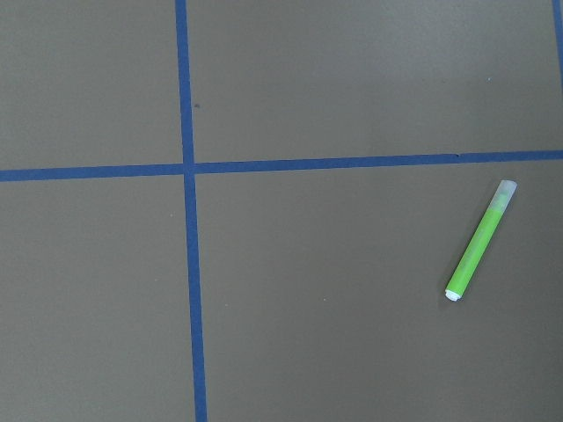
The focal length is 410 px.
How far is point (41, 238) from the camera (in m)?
0.356
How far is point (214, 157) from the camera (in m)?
0.382
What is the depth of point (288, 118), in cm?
39.5
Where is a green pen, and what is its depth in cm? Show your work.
Location: (468, 264)
Edges: (450, 299), (509, 180)
Span in the image = √((509 − 450)² + (299 − 180)²) = 133 px
True span ≈ 13.6 cm
Depth = focal length × true span ÷ span in the image = 410 × 13.6 ÷ 133 = 41.9 cm
